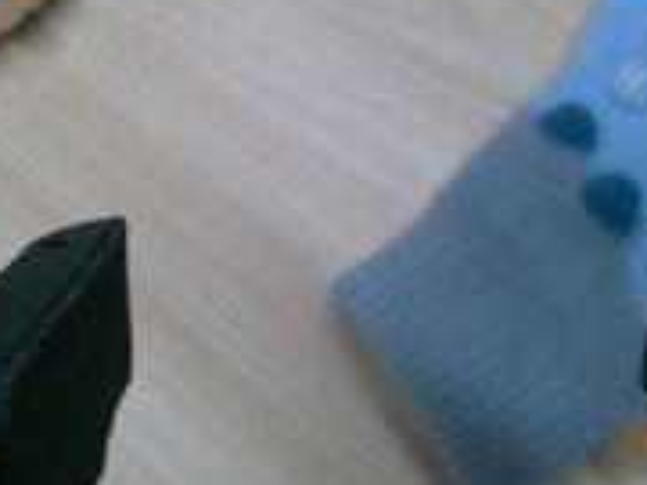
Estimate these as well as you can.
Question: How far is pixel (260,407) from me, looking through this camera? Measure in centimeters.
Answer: About 16.9 cm.

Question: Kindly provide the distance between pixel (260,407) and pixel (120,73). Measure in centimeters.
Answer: Roughly 9.7 cm in a straight line.

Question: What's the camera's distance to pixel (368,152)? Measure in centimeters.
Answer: 18.8 cm from the camera.

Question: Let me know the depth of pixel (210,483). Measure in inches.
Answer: 6.5 in, roughly.

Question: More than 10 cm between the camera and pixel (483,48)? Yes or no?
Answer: Yes.

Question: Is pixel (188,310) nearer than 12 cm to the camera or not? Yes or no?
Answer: No.

